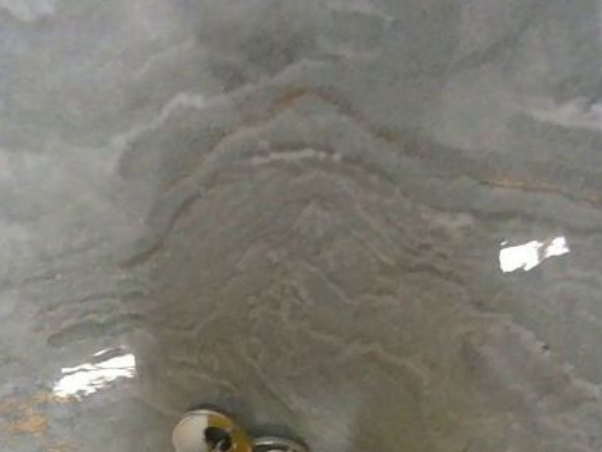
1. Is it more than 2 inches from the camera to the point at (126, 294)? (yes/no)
Yes
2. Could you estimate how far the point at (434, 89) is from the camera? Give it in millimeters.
71 millimeters
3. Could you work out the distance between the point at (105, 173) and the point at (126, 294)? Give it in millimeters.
18 millimeters
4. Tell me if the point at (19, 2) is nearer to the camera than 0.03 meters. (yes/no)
No
